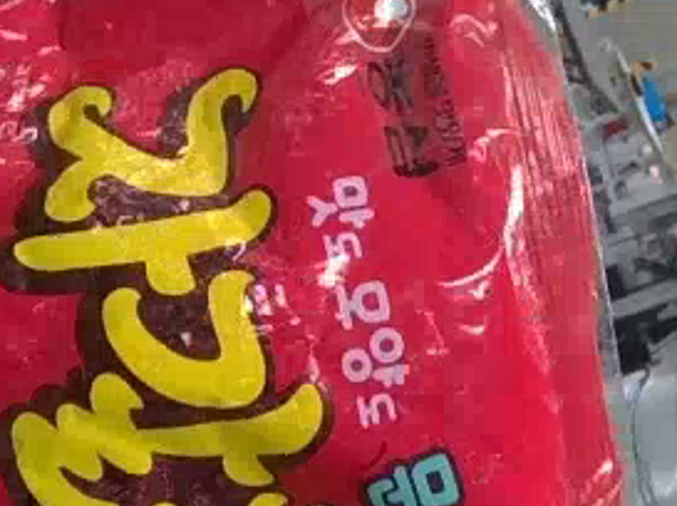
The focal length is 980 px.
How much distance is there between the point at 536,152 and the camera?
0.518 ft

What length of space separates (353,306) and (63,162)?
0.057 m

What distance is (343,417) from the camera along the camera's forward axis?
0.493ft

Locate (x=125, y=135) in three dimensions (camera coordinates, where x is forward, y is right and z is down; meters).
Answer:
(0.171, -0.036, -0.020)

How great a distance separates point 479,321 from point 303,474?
0.037 m

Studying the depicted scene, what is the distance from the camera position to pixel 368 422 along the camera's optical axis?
0.150 metres

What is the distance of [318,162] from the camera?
15.9 centimetres

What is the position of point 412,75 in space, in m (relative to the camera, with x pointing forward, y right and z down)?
(0.162, 0.012, -0.028)

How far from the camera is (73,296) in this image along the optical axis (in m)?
0.160

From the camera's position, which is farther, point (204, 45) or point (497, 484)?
point (204, 45)

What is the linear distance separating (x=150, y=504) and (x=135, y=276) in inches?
1.46

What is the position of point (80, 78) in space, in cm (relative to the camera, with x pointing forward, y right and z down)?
(17.7, -4.5, -3.0)

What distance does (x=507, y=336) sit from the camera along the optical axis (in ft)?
0.492

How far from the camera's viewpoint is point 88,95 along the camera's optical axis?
6.89 inches

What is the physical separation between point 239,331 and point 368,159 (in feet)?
0.112

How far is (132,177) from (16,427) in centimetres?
4.6

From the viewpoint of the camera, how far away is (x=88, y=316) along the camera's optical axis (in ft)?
0.522

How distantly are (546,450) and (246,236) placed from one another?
0.058 m

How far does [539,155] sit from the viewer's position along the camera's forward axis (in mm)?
158
